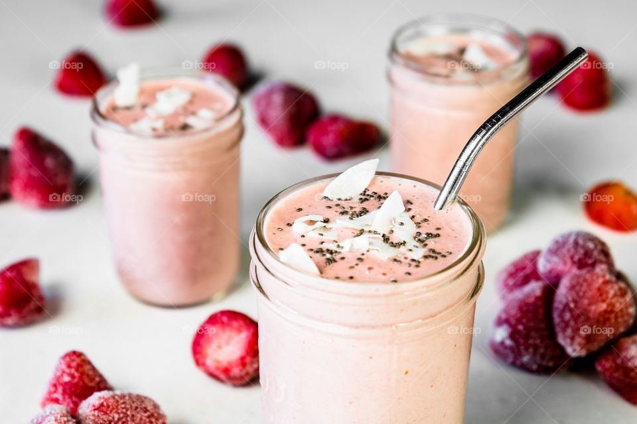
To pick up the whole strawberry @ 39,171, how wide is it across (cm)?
3.0
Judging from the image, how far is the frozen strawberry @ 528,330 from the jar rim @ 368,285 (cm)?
11.9
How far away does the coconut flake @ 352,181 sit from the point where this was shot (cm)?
42.3
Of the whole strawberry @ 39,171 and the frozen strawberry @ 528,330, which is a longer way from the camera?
whole strawberry
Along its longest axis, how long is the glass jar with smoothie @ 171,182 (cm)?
9.4
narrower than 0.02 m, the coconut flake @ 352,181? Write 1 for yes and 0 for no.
1
